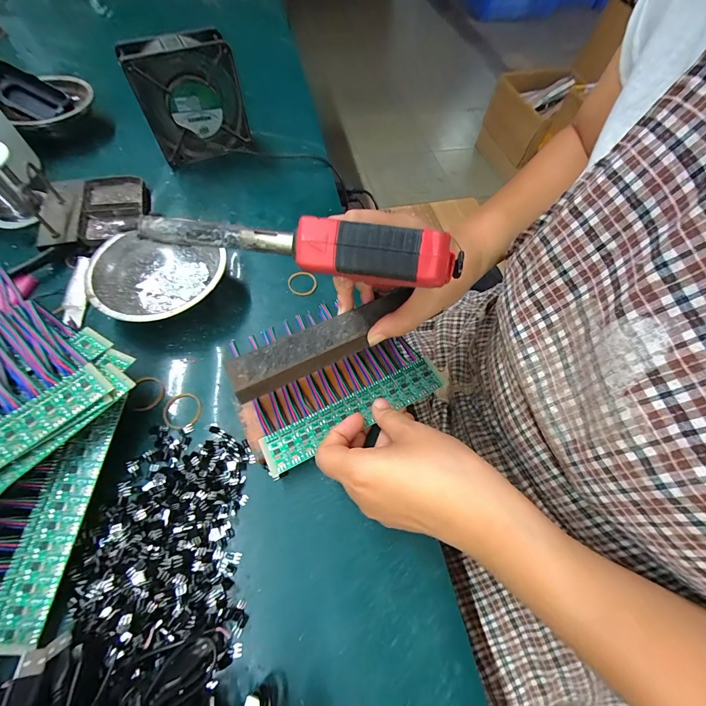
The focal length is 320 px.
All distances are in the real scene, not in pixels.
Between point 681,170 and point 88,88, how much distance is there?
0.689 m

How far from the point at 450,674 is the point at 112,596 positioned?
22.9 centimetres

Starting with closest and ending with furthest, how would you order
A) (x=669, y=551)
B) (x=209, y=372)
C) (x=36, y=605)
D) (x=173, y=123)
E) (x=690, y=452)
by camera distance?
1. (x=690, y=452)
2. (x=669, y=551)
3. (x=36, y=605)
4. (x=209, y=372)
5. (x=173, y=123)

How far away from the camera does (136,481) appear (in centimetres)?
25.4

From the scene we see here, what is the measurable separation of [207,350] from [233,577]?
19.2cm

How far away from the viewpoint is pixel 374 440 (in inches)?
10.54

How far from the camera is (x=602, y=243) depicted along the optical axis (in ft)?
0.585

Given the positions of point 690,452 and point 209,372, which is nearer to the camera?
point 690,452

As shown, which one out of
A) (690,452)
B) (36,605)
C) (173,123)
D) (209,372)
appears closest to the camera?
(690,452)

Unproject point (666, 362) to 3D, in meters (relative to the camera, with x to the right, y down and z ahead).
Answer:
(0.142, 0.004, 0.145)

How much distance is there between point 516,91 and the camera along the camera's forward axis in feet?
5.041

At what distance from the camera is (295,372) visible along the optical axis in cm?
24.3

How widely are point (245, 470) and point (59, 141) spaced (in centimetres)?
54.6

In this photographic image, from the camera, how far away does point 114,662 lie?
19.5 centimetres

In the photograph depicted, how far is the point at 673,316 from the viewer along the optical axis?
0.144 m

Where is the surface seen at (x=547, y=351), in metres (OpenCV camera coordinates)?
(0.127, -0.001, 0.208)

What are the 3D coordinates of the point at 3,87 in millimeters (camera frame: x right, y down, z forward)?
(-488, -370, 445)

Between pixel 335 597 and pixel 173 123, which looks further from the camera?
pixel 173 123

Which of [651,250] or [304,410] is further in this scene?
[304,410]

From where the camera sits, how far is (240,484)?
0.838 feet

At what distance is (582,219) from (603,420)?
114 millimetres

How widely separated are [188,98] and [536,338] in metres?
0.479

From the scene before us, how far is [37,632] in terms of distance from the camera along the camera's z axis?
0.201 m
